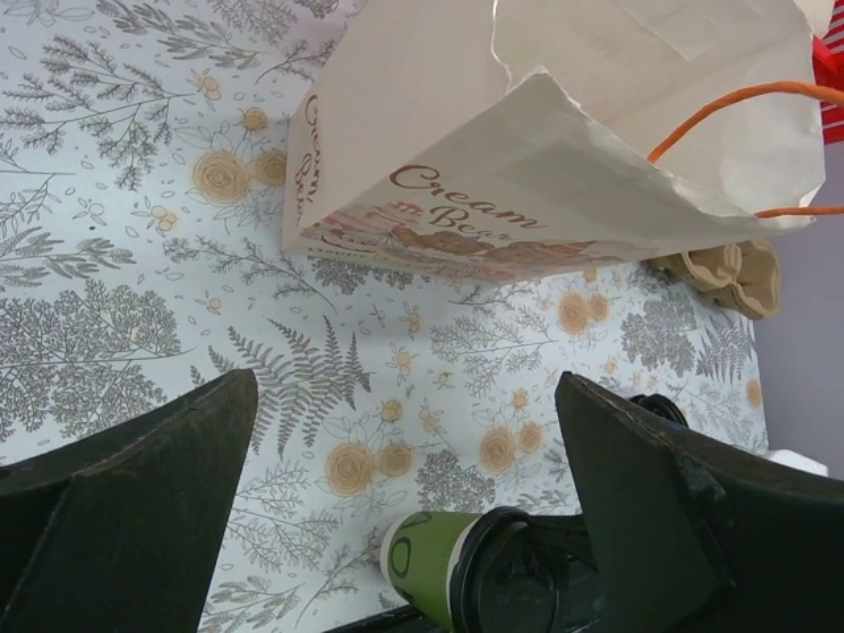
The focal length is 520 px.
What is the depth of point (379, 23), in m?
0.268
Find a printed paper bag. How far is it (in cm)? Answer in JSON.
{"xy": [472, 137], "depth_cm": 20.2}
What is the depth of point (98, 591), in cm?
7.5
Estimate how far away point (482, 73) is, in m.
0.186
